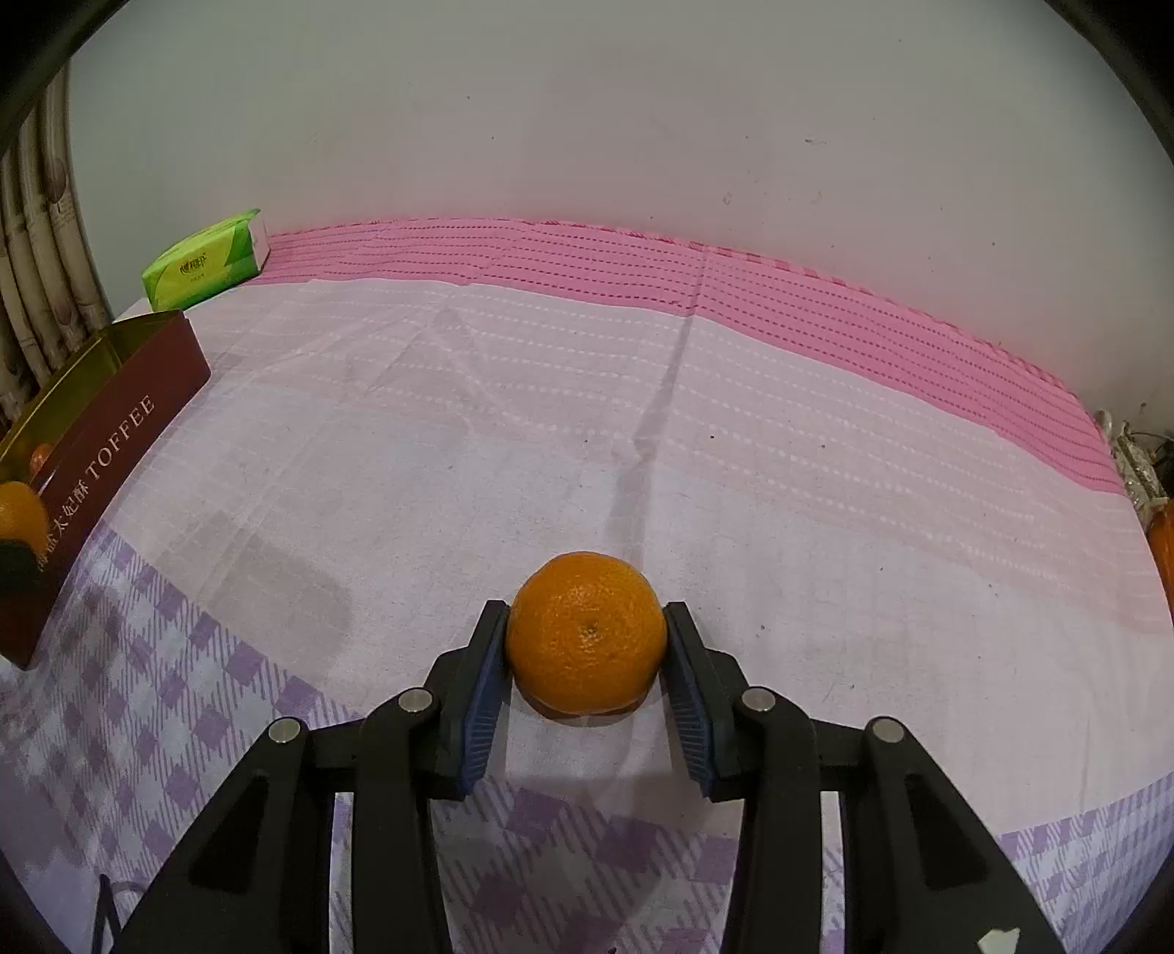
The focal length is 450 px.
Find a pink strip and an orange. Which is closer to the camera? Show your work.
Pink strip: at (805, 312), depth ≈ 26.7 cm
Orange: at (585, 634), depth ≈ 9.6 cm
Comparison: 9.6 < 26.7
Closer: orange
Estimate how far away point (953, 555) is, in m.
0.15
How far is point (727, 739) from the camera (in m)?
0.07
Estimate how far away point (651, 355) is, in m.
0.22
